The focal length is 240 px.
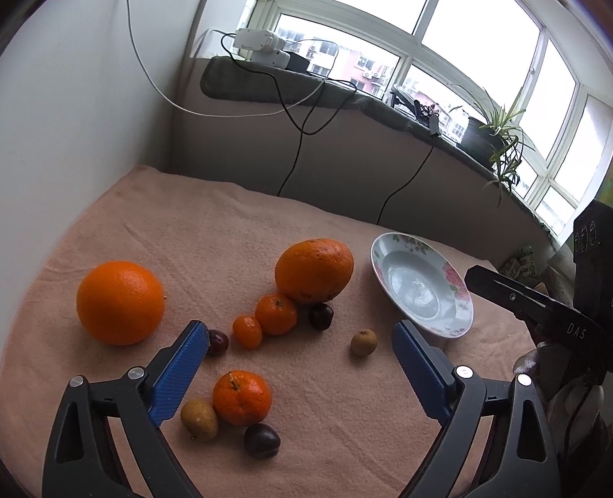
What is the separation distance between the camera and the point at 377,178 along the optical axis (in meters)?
0.500

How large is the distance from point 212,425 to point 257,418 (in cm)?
3.1

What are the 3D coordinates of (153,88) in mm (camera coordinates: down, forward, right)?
(-264, 267, -247)

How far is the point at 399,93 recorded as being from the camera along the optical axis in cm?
65.3

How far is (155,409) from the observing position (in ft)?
0.170

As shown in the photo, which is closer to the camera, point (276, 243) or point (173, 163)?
point (276, 243)

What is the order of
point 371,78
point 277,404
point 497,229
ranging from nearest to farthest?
point 277,404 < point 497,229 < point 371,78

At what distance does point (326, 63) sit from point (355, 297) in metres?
1.204

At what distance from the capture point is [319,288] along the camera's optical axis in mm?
204

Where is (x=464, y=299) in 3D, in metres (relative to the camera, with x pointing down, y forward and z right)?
(0.073, 0.297, 0.237)

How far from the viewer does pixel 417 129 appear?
0.431m

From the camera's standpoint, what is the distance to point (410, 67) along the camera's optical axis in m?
0.906

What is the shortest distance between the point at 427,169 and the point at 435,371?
20.96 inches

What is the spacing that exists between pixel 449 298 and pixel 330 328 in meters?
0.206

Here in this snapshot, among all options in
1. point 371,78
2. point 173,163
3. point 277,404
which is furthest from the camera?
point 371,78

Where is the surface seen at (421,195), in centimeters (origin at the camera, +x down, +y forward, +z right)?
(-13.3, 53.0, 27.9)

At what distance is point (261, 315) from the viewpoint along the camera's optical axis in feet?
0.640

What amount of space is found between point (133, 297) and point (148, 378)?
0.097 metres

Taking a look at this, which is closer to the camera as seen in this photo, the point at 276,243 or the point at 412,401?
the point at 412,401

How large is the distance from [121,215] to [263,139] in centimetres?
30.4

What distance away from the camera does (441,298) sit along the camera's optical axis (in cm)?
31.3

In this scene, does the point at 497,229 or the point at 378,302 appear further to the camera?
the point at 497,229

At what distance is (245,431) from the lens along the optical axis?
0.125m
